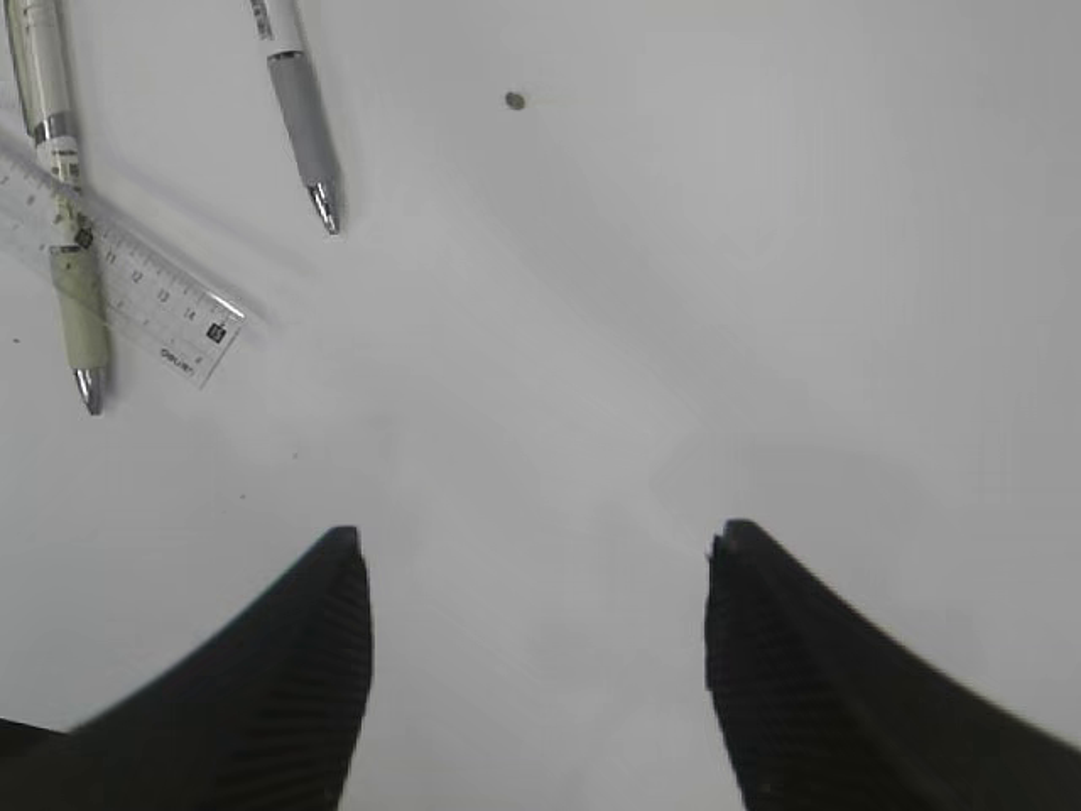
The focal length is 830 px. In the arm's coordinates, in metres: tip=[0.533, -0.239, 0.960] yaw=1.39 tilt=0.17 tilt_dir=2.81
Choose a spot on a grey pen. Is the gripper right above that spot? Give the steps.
Grey pen: pixel (306, 93)
Spot straight below the gripper: (514, 321)
Gap right in the image ~ -0.064 m
Gap up in the image ~ 0.073 m
Image right, in the arm's axes = (cos(yaw), sin(yaw)) = (cos(1.39), sin(1.39)) = (0.180, 0.984)
Image up, in the arm's axes = (-sin(yaw), cos(yaw)) = (-0.984, 0.180)
Move = gap right * image right + gap up * image up = -0.064 * (0.180, 0.984) + 0.073 * (-0.984, 0.180) = (-0.083, -0.050) m
Target = tip + move = (0.533, -0.239) + (-0.083, -0.050) = (0.450, -0.289) m
Length of the move = sqrt((-0.083)**2 + (-0.050)**2) = 0.097 m
Lined up (within 0.02 m)? 0.097 >= 0.02, so no
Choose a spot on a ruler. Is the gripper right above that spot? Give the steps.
Ruler: pixel (162, 308)
Spot straight below the gripper: (514, 321)
Gap right in the image ~ -0.110 m
Gap up in the image ~ 0.007 m
Image right, in the arm's axes = (cos(yaw), sin(yaw)) = (cos(1.39), sin(1.39)) = (0.180, 0.984)
Image up, in the arm's axes = (-sin(yaw), cos(yaw)) = (-0.984, 0.180)
Move = gap right * image right + gap up * image up = -0.110 * (0.180, 0.984) + 0.007 * (-0.984, 0.180) = (-0.027, -0.107) m
Target = tip + move = (0.533, -0.239) + (-0.027, -0.107) = (0.506, -0.346) m
Length of the move = sqrt((-0.027)**2 + (-0.107)**2) = 0.110 m
Lined up (within 0.02 m)? 0.110 >= 0.02, so no
